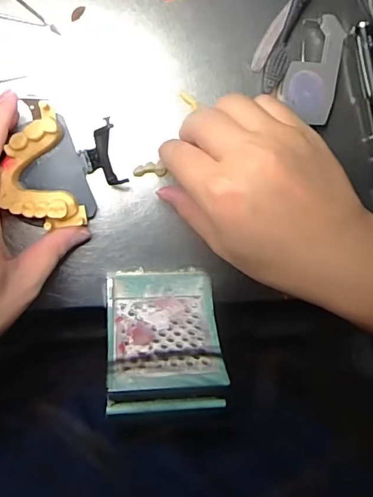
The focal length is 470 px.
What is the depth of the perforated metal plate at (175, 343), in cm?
31.1
